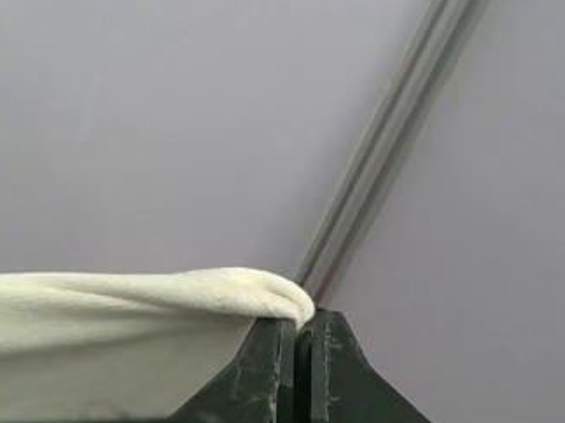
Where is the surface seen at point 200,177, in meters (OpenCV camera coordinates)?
(-0.069, -0.028, 0.585)

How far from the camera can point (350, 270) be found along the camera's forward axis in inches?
25.83

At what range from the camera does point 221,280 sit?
5.86 inches

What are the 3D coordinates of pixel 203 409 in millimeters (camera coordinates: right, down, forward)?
(-10, 25, 87)

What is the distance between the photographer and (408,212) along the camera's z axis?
589 mm

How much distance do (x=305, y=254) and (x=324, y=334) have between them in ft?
1.834

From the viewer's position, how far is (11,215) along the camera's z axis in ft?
1.809

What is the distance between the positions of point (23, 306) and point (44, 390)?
27 millimetres

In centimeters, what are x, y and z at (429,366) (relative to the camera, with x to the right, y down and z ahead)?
(11.9, 12.6, 54.5)

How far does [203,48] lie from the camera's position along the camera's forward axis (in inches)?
20.37

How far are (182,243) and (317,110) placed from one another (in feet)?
0.557

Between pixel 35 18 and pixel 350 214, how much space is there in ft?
1.008

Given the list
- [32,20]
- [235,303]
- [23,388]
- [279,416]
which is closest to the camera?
[279,416]

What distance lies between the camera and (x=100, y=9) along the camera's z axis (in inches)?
18.86

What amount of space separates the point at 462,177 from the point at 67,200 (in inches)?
12.40

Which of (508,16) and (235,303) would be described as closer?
(235,303)

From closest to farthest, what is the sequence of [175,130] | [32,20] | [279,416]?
1. [279,416]
2. [32,20]
3. [175,130]

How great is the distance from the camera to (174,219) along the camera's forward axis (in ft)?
1.979

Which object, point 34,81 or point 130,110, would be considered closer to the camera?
point 34,81

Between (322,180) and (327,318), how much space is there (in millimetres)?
499

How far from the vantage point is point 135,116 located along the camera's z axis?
0.533 m

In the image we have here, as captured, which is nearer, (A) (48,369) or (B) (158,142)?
(A) (48,369)

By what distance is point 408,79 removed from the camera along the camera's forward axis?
0.565 meters
